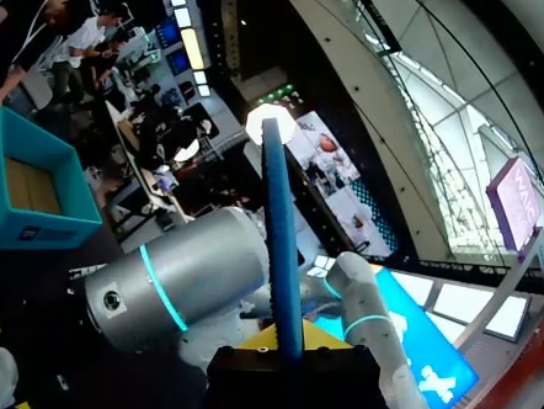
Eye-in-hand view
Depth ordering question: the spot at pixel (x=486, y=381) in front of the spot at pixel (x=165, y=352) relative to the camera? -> No
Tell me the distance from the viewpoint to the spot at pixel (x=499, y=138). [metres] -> Approx. 3.07 m
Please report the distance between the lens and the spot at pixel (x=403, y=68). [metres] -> Approx. 4.32 m
